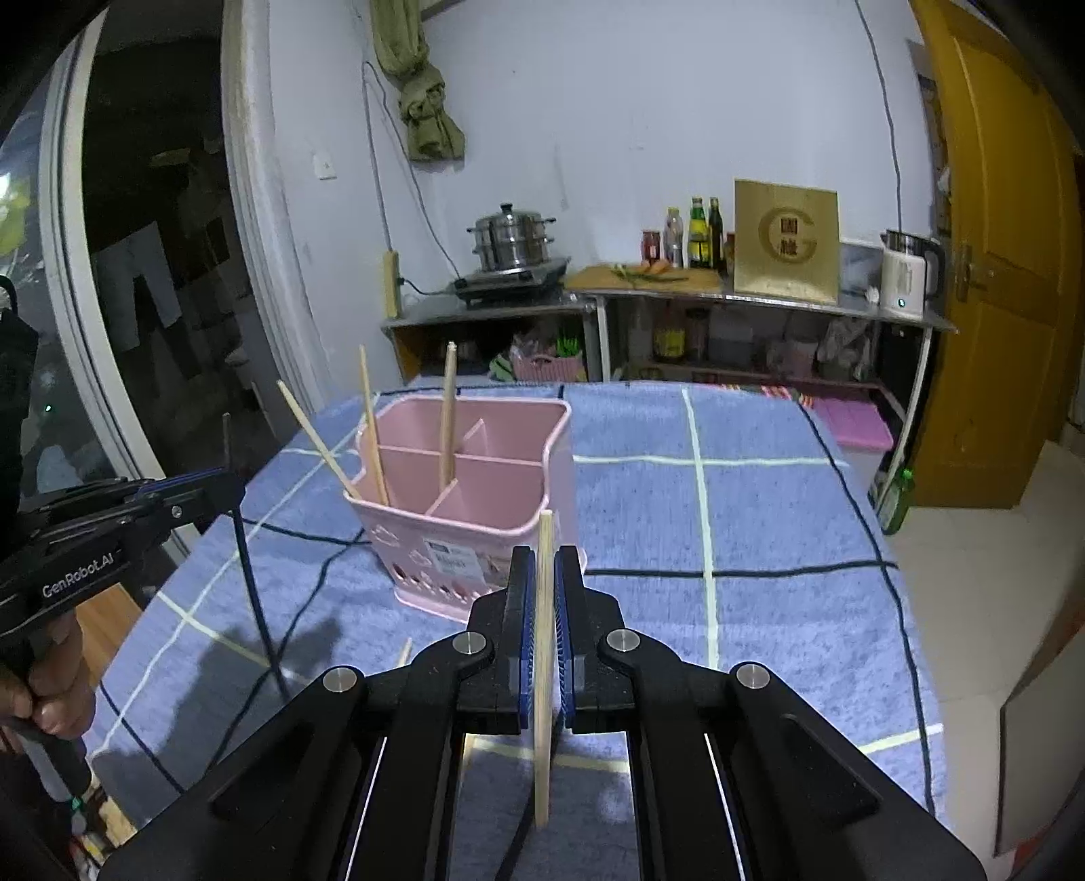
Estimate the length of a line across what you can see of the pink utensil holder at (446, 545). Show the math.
Physical span ≈ 16.8 cm
Opposite edges: (461, 398), (461, 621)
Span in pixels = 621 − 398 = 223 px
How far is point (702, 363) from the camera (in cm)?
137.8
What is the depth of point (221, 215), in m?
1.835
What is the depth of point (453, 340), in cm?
145.8
